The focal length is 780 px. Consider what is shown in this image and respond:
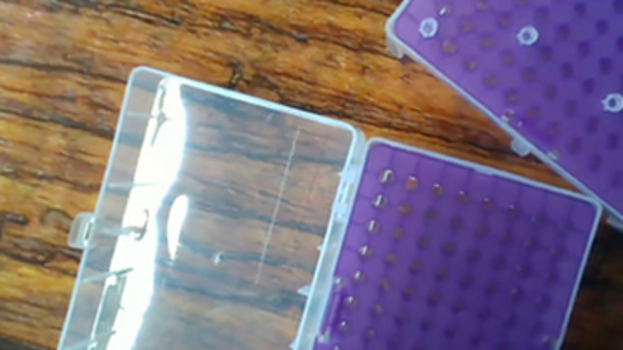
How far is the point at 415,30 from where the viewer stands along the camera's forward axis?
10.10 inches

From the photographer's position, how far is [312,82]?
0.996ft

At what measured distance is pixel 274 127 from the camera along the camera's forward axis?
0.304 m

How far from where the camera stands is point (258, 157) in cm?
30.5

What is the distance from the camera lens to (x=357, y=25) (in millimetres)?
302

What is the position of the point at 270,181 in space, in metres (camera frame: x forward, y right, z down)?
(0.305, -0.016, 0.003)

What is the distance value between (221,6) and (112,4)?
4.1 cm

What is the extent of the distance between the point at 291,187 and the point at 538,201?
0.096m

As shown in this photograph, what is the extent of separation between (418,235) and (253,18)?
0.108 meters

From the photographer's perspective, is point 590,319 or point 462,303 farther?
point 590,319

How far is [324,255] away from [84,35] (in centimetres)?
12.5

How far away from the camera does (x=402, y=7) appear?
0.256 metres

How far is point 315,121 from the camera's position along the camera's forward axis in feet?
0.992

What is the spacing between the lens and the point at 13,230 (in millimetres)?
312

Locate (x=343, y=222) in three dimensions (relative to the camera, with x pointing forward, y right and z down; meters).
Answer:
(0.261, 0.011, 0.016)

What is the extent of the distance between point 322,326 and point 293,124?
0.267ft

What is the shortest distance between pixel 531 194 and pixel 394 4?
0.308ft

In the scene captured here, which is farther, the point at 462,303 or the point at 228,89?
the point at 228,89

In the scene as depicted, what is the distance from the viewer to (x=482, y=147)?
302mm

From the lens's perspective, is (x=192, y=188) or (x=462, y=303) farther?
(x=192, y=188)

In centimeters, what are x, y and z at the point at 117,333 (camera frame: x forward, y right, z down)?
(31.1, -7.5, 6.2)
